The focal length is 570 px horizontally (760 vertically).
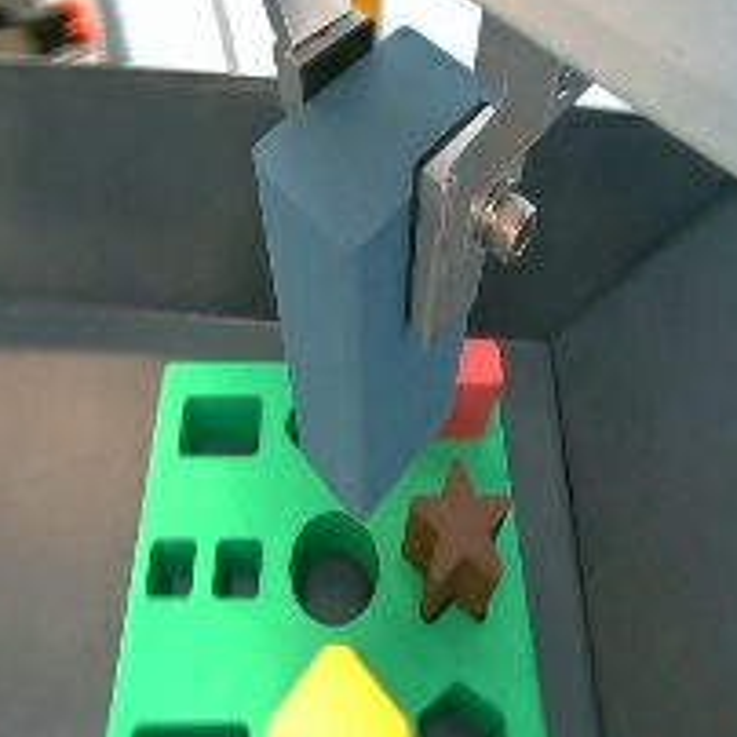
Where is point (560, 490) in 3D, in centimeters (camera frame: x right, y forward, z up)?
(14.1, 42.1, -6.7)

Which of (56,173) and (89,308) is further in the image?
(89,308)

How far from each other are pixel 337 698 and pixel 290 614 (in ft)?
0.235

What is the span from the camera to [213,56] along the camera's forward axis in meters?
0.466

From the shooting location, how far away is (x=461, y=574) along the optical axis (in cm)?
30.5

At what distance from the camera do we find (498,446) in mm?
376

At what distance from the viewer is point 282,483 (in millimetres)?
358

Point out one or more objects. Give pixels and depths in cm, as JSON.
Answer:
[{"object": "block", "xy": [348, 301], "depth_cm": 12.8}]

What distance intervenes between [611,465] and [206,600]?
27.6 centimetres

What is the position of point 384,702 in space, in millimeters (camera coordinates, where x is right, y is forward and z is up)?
(7, 260, -114)

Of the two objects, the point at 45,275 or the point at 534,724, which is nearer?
the point at 534,724

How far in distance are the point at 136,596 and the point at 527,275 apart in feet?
1.056

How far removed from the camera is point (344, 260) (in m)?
0.119

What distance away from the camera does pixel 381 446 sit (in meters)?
0.183

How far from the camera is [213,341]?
0.462 meters

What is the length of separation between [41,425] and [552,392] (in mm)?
395

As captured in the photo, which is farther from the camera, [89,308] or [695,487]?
[89,308]

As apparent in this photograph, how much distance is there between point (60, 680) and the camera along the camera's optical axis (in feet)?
1.142
